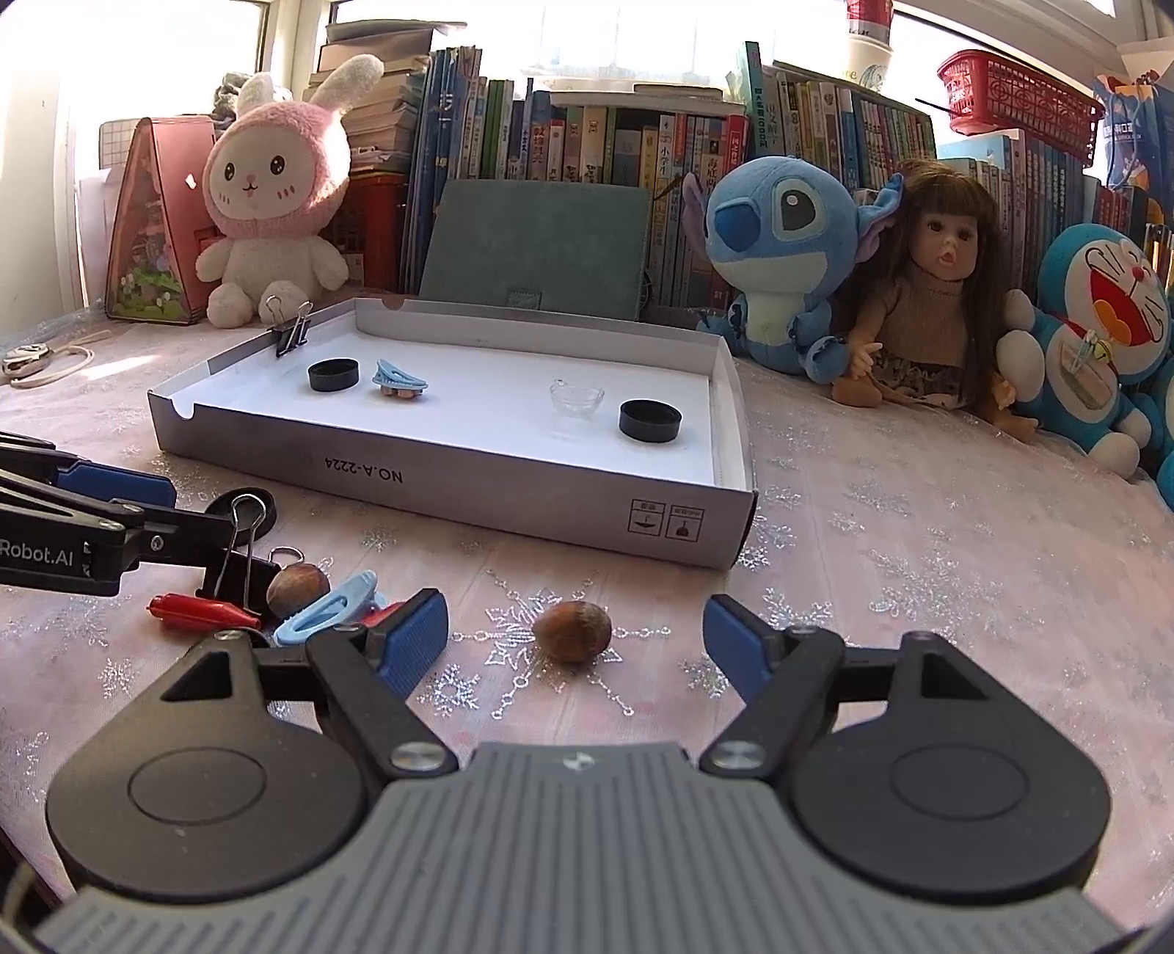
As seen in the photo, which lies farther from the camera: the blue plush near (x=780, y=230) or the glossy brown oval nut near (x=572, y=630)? blue plush
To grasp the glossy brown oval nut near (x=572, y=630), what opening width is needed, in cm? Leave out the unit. 2.2
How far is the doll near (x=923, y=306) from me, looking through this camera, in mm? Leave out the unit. 393
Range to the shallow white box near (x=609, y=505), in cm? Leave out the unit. 19.6
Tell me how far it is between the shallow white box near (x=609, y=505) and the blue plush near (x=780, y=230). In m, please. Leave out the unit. 0.297
